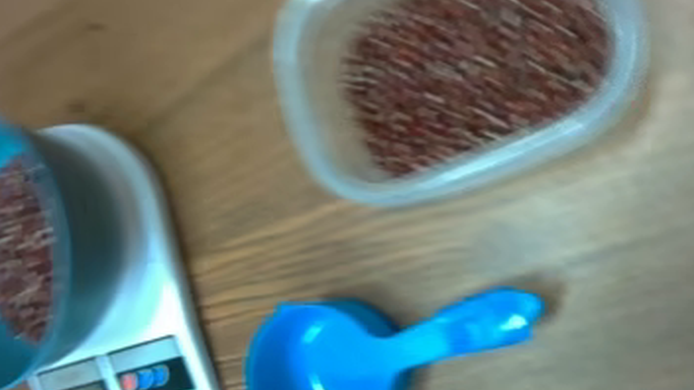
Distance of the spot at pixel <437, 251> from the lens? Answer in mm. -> Roughly 361 mm.
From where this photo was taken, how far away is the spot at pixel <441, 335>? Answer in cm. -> It's about 30.8 cm away.
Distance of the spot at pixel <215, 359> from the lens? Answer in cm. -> The spot at pixel <215, 359> sits about 43.1 cm away.
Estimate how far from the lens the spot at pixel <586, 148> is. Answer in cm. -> It's about 32.5 cm away.
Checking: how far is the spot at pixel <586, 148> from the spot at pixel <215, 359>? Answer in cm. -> My estimate is 27.3 cm.
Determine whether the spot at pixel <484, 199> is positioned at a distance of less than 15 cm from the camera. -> No.
